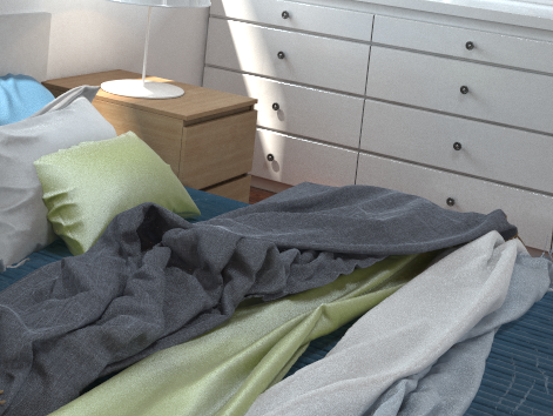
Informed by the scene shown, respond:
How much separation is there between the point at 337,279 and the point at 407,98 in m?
1.64

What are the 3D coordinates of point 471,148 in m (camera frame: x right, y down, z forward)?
(0.72, -0.22, 3.79)

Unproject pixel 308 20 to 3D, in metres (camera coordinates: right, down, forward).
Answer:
(0.13, -0.74, 4.01)

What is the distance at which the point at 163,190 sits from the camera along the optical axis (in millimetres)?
2728

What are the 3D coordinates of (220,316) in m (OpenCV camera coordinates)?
(-0.11, 0.20, 2.05)

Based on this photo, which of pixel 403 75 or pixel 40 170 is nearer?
pixel 40 170

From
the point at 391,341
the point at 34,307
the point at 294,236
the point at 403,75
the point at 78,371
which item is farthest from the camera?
the point at 403,75

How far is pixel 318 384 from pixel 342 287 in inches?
17.2

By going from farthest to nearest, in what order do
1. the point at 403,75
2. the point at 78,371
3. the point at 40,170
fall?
the point at 403,75
the point at 40,170
the point at 78,371

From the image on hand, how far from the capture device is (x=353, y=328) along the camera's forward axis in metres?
2.17

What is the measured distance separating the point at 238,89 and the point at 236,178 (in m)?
0.79

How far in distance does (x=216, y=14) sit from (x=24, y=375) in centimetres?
267

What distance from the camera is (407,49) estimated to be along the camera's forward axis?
3.85 m

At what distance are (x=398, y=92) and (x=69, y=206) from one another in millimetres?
1722

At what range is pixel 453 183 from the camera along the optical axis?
386cm

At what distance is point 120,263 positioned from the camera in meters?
2.18

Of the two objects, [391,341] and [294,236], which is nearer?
[391,341]

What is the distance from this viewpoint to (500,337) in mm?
2343

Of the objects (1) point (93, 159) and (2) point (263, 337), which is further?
(1) point (93, 159)

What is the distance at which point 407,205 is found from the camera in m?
2.76

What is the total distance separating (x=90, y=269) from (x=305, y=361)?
1.52ft

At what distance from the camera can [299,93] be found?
13.4 feet

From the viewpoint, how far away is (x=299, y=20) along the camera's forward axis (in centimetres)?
403
